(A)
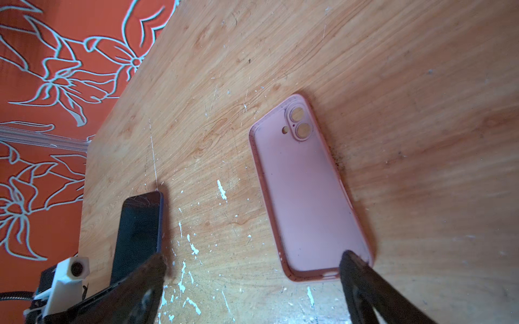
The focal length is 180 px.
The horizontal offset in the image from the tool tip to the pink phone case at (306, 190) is 5.0 centimetres right.
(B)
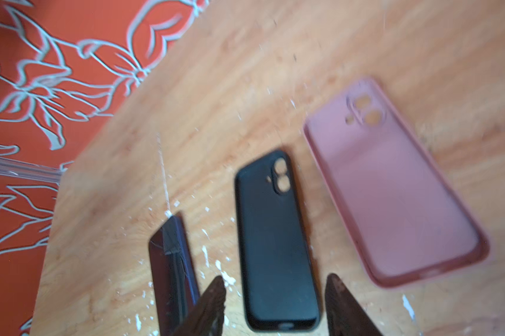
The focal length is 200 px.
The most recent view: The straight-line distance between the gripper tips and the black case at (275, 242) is 9.7 centimetres.
